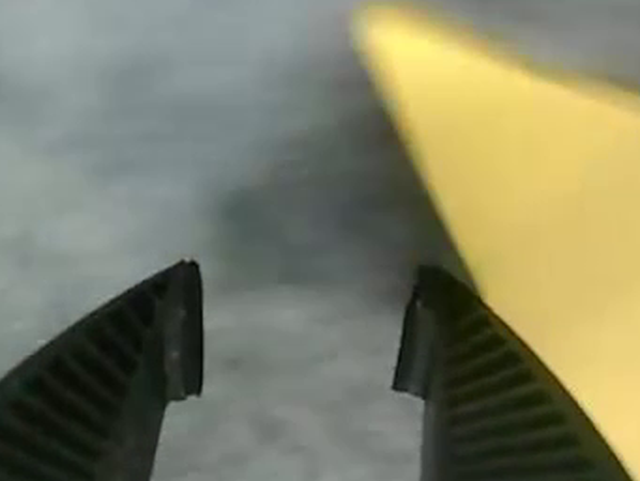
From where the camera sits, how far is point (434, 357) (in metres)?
0.112

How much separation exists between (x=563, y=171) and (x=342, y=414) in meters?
0.057

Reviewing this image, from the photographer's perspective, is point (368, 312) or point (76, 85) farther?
point (368, 312)

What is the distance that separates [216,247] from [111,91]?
0.028 meters

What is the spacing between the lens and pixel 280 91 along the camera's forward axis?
110 millimetres

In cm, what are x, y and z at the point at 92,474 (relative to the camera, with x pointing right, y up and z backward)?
(-2.4, -2.4, -8.9)

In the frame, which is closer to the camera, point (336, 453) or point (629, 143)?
point (629, 143)

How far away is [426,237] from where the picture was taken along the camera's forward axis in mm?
123

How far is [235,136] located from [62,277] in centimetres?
3.7

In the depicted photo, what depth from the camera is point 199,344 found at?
0.122 m

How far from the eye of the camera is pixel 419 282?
0.123 meters

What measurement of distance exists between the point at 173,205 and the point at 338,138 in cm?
2.6

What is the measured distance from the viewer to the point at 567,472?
9.2cm

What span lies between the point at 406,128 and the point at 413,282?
0.027 m

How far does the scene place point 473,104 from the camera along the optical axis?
10.7 cm

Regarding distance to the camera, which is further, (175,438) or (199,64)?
(175,438)

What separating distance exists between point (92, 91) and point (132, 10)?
1.3cm

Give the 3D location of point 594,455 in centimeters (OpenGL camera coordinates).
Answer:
(2.9, -2.2, -9.4)

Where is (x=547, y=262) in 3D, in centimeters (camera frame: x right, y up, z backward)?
(3.1, -0.3, -11.7)

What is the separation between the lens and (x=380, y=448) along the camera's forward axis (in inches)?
5.81

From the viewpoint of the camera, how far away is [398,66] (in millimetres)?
104
